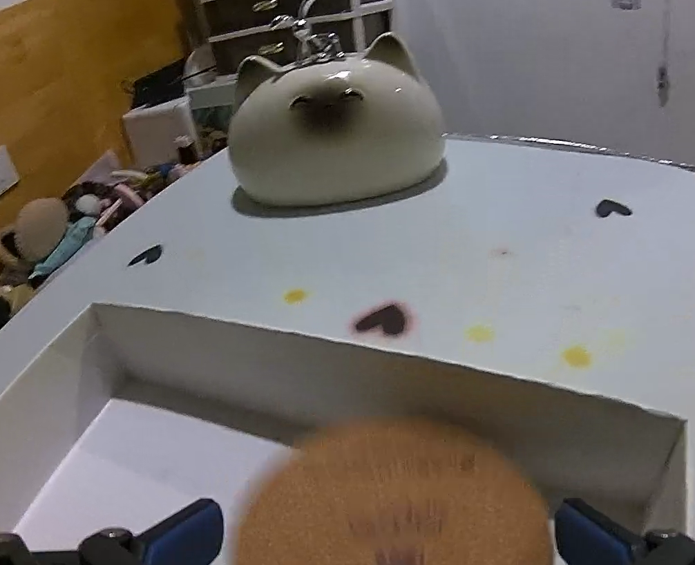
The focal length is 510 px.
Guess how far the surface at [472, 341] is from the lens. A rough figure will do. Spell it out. Twenty-five centimetres.
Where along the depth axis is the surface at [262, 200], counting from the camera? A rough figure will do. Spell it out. Forty-one centimetres.
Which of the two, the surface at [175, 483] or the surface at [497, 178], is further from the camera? The surface at [497, 178].
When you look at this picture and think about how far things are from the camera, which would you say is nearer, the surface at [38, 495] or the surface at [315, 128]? The surface at [38, 495].
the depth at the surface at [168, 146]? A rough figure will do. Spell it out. One hundred four centimetres.
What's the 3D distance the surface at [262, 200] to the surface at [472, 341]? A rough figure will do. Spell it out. Twenty-three centimetres.
